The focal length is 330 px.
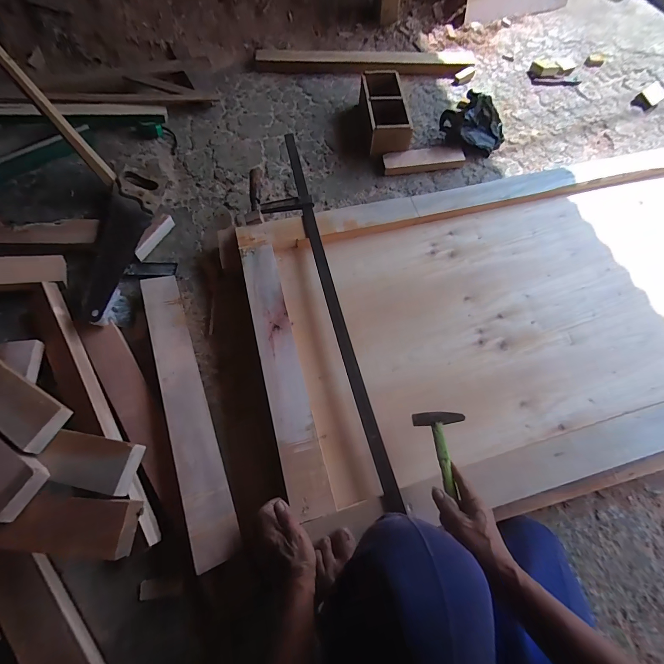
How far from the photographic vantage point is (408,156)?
103.6 cm

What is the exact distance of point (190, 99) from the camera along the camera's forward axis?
1123mm

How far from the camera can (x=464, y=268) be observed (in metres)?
0.814

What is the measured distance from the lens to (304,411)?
2.108ft

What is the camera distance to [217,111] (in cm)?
112.2

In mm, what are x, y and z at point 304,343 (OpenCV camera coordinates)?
(-62, 27, 750)

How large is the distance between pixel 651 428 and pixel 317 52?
5.043 feet

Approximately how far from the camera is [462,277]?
2.638 feet

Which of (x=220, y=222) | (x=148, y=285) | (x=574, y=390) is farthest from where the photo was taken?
(x=220, y=222)

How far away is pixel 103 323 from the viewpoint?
0.732 metres

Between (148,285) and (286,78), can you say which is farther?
(286,78)

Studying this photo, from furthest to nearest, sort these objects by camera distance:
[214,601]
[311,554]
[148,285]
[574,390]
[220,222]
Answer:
[220,222]
[148,285]
[574,390]
[214,601]
[311,554]

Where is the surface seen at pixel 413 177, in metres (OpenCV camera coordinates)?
(0.258, -0.492, 1.039)

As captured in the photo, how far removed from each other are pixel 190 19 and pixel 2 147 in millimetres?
784

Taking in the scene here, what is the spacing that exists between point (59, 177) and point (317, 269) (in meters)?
0.854

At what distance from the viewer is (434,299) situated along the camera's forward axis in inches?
31.06

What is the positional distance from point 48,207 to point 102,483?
2.770 feet

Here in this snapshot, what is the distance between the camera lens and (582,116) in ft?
3.909

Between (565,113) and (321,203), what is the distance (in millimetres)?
995

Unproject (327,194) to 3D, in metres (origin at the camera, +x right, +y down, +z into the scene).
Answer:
(-0.014, -0.420, 1.002)

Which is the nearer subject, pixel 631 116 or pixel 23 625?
pixel 23 625

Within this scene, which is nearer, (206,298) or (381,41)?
(206,298)

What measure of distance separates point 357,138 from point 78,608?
1.297 m
